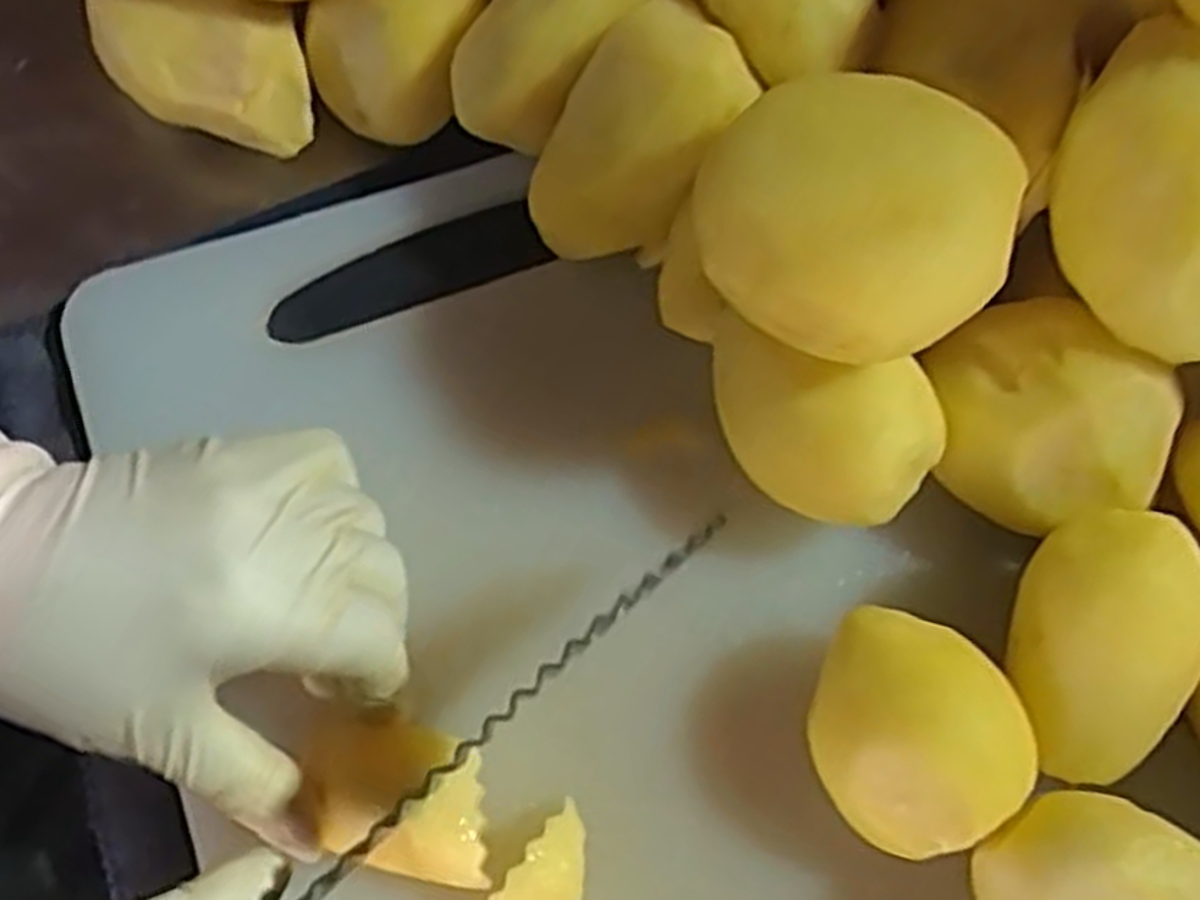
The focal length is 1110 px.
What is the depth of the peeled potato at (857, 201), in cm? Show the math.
Endpoints: (689, 205), (1021, 205)
Real size ≈ 8.8 cm
Size in pixels = 1021 − 689 = 332 px
Depth = focal length × real size / size in pixels = 1110 × 8.8 / 332 = 29.4 cm
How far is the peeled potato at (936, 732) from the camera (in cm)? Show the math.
Endpoints: (904, 611), (904, 859)
Real size ≈ 6.6 cm
Size in pixels = 859 − 611 = 248 px
Depth = focal length × real size / size in pixels = 1110 × 6.6 / 248 = 29.5 cm
